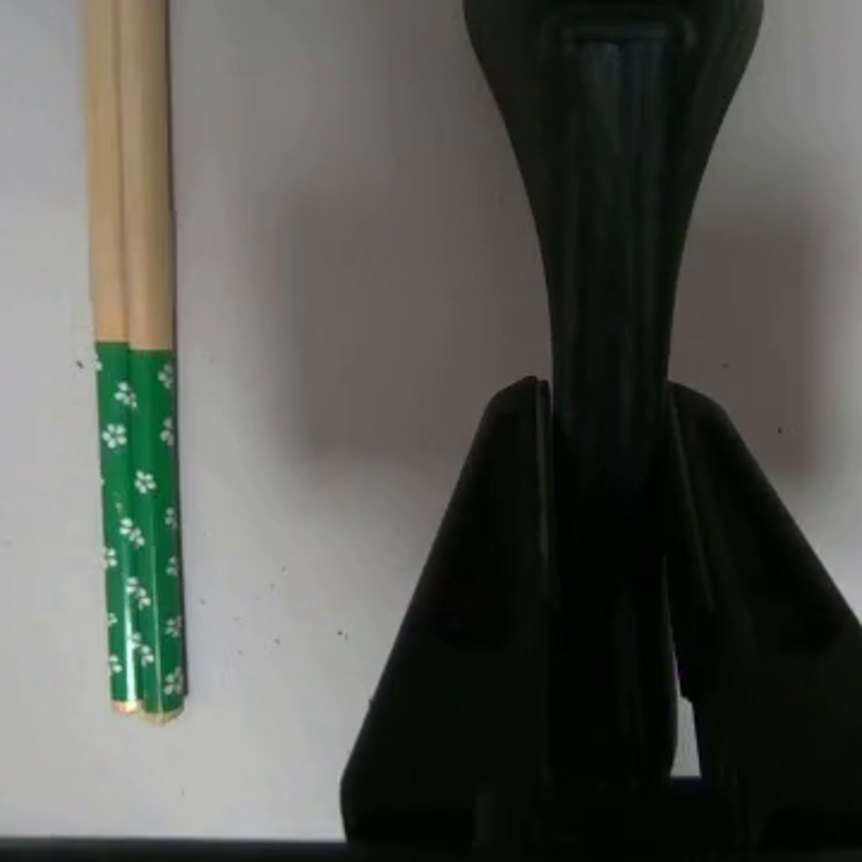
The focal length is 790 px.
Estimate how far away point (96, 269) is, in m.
0.139
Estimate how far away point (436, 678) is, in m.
0.076
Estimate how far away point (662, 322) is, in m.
0.100
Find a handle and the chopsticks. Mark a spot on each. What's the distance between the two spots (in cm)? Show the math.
Handle: pixel (606, 195), depth ≈ 9.2 cm
Chopsticks: pixel (135, 360), depth ≈ 14.1 cm
Difference across the image ≈ 8.3 cm
Depth difference = 14.1 − 9.2 = 4.9 cm
Straight-line distance = √(difference across the image² + depth difference²) = √(8.3² + 4.9²) = 9.6 cm
